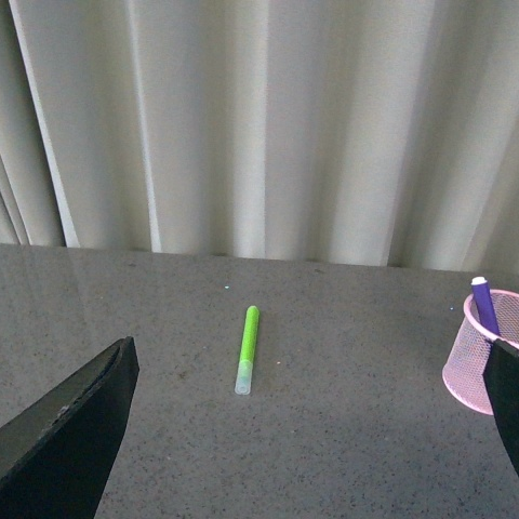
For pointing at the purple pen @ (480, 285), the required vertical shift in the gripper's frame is down.
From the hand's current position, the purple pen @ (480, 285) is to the right.
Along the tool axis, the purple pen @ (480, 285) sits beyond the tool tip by 11.2 inches.
